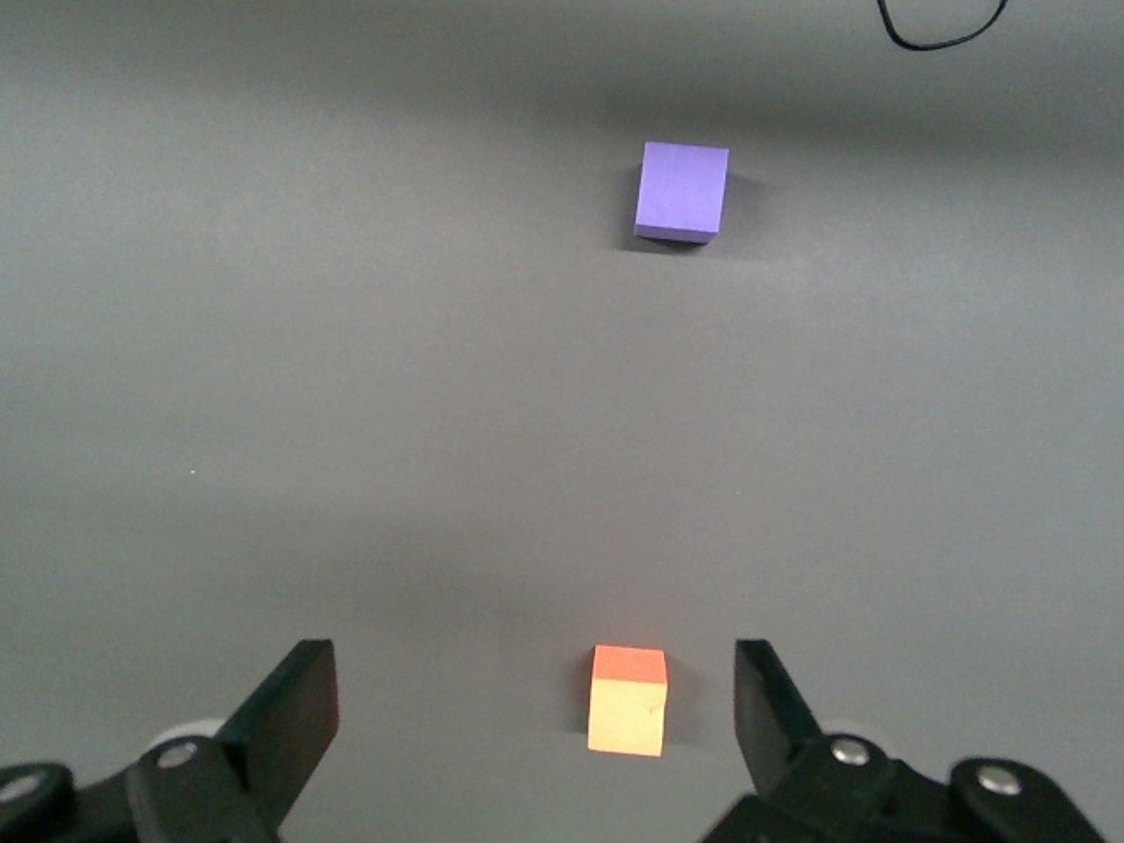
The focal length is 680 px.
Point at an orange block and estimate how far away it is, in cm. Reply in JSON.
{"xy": [627, 696], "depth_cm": 54.6}
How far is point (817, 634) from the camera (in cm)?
58.6
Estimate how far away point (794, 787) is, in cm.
10.0
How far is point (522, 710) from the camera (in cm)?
61.7
